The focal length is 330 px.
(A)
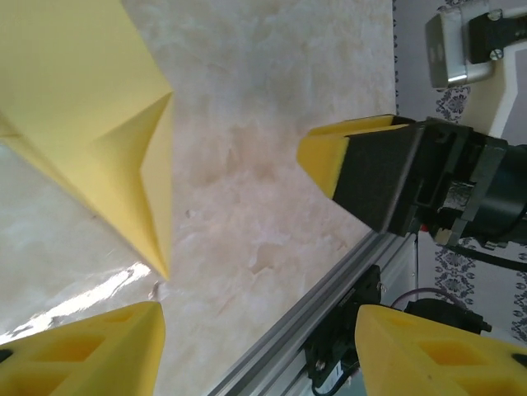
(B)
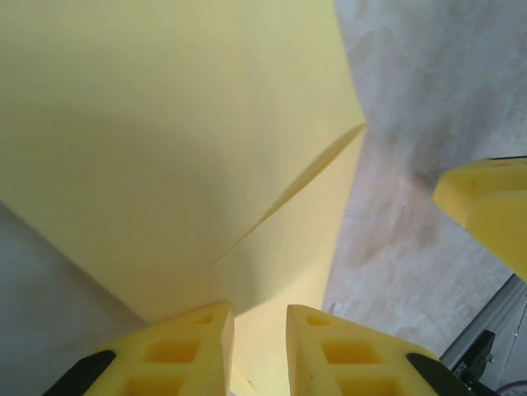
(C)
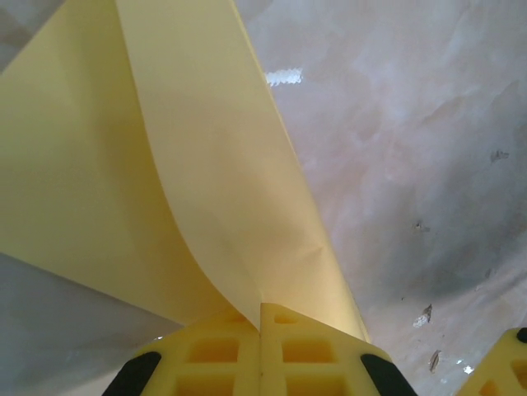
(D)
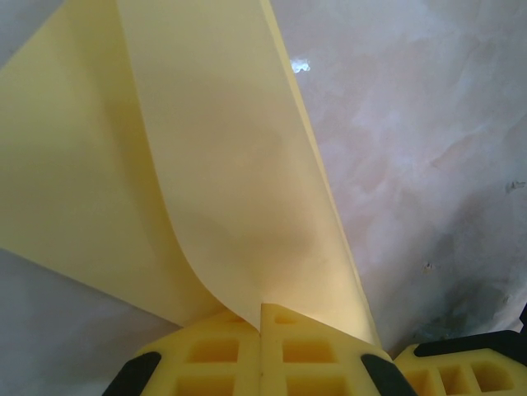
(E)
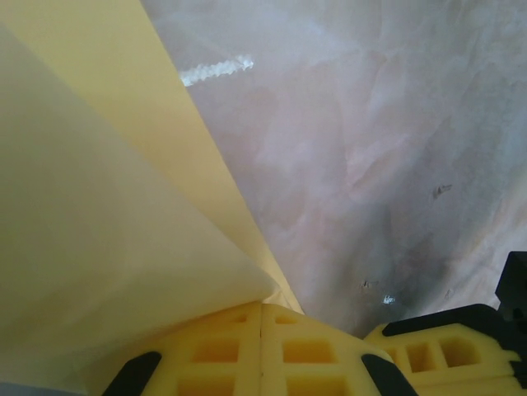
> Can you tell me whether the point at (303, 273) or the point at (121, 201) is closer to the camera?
The point at (121, 201)
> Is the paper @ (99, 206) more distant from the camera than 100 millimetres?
No
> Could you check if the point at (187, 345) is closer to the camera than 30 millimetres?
No
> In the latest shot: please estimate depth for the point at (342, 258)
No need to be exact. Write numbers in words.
One hundred eleven millimetres
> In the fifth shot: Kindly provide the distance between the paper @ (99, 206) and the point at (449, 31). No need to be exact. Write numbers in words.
One hundred twenty-three millimetres
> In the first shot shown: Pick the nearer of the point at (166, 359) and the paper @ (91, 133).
The paper @ (91, 133)
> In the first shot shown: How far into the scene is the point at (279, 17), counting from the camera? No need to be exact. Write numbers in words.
Two hundred eighty-eight millimetres
